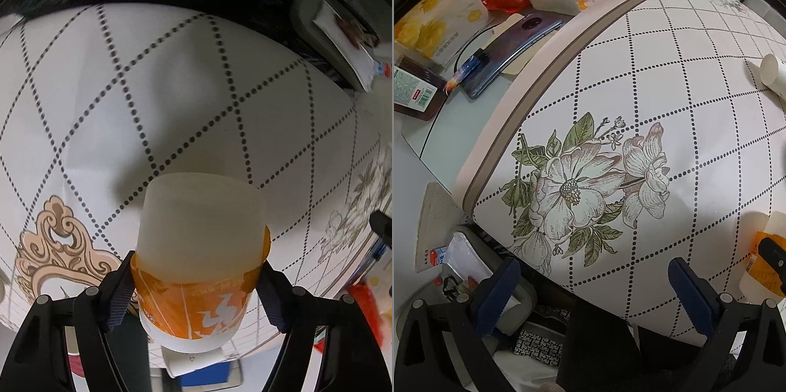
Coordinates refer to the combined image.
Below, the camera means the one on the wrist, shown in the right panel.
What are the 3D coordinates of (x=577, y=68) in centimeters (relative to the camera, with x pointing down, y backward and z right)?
(-13.4, -16.0, -1.3)

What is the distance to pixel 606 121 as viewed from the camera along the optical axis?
15.8 cm

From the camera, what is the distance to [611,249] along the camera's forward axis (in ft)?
0.522

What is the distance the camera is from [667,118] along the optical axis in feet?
0.496

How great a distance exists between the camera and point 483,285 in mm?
75

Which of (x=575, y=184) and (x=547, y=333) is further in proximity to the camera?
(x=547, y=333)

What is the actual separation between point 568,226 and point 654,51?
209 mm

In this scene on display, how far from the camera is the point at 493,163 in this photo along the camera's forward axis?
0.566 ft

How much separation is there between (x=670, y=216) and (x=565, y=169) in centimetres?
10.2

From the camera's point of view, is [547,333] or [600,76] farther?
[547,333]

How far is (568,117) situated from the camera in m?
0.162

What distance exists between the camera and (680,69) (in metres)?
0.147

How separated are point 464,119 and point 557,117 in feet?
0.430

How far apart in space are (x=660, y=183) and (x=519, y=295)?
1.722 feet

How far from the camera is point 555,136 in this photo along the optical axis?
16.4cm

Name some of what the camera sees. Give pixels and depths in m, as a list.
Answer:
- large flower-and-leaf motif [579,186]: 0.162 m

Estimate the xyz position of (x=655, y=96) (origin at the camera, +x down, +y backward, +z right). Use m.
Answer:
(-0.096, -0.152, 0.063)

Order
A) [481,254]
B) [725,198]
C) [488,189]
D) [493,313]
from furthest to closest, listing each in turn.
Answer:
1. [481,254]
2. [488,189]
3. [725,198]
4. [493,313]
